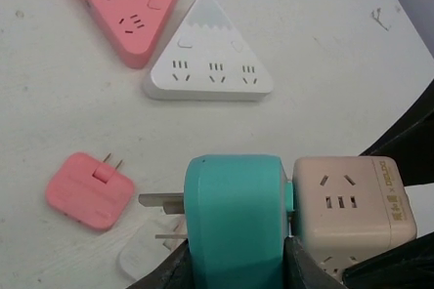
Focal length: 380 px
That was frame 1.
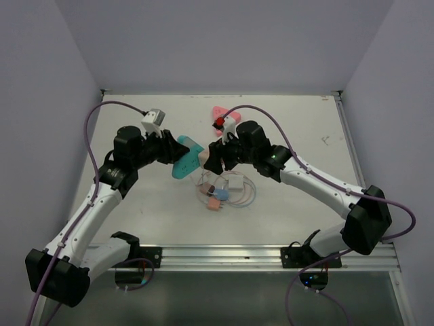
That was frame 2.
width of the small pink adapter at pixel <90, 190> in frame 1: 0.063 m.
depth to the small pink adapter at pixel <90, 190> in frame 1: 0.336 m.
